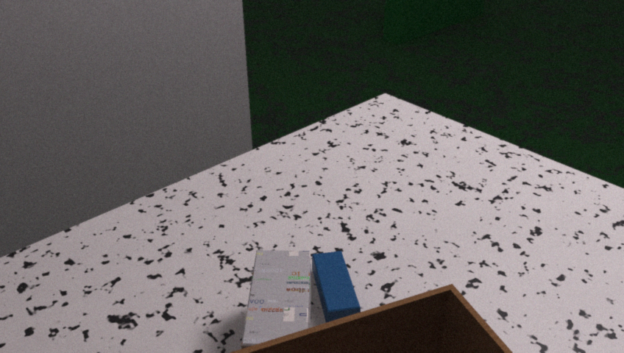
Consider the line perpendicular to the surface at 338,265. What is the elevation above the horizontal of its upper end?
about 90°
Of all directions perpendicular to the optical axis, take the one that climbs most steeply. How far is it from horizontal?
about 57°
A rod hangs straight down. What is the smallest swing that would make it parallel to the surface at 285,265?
about 90°
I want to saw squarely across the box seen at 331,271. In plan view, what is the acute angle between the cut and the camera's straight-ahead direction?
about 80°
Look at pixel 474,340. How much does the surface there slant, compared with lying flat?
about 90°
